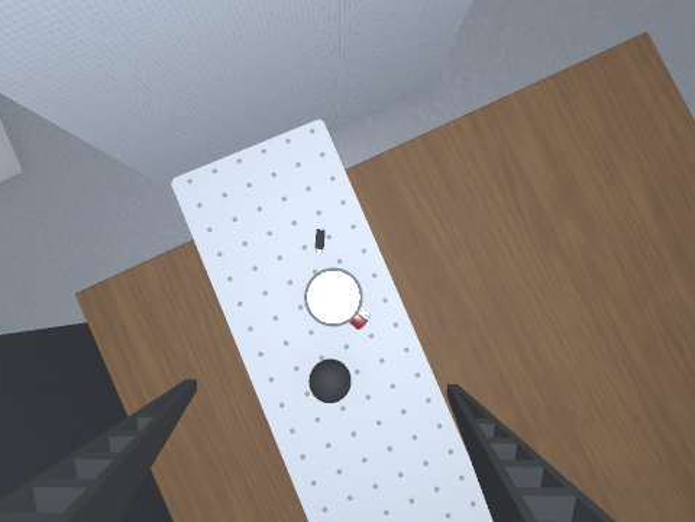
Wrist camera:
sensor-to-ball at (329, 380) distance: 485mm
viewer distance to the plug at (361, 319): 537mm
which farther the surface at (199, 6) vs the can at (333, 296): The surface at (199, 6)
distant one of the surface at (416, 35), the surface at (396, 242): The surface at (416, 35)
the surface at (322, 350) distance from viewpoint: 543mm
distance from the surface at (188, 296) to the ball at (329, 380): 234mm
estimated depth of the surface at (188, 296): 545mm
